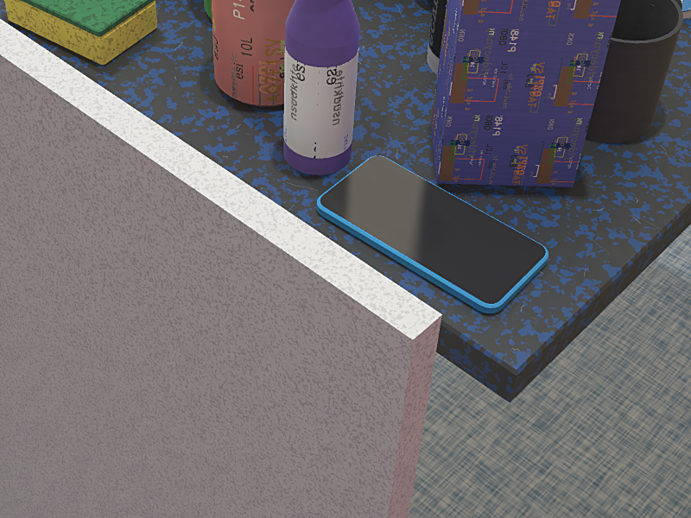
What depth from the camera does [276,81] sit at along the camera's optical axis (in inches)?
31.86

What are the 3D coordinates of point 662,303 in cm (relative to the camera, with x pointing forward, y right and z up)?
(198.9, 54.7, -7.7)

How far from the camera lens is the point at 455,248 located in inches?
28.68

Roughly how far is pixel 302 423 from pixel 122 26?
0.387 m

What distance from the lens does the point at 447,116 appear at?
740 millimetres

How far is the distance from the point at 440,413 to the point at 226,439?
1.154 metres

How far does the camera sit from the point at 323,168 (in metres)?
0.779

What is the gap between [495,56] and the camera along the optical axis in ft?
2.320

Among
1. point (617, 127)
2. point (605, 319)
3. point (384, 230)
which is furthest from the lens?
point (605, 319)

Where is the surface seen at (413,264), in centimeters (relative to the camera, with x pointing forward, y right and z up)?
(71.9, 4.2, -0.3)

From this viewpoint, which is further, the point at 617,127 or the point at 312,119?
the point at 617,127

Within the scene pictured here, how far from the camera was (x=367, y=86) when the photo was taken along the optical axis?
854 mm

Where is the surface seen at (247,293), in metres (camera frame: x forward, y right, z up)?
(0.567, -0.048, -0.017)

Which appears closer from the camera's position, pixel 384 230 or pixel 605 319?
pixel 384 230

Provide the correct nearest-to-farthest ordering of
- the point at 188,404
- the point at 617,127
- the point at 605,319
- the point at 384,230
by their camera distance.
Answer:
the point at 188,404
the point at 384,230
the point at 617,127
the point at 605,319

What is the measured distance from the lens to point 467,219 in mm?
747

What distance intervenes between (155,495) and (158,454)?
0.060 m

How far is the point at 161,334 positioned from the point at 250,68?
22.7 cm

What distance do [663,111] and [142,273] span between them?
423 millimetres

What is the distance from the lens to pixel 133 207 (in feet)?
1.976

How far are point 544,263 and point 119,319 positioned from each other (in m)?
0.266

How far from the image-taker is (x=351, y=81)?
0.740 meters
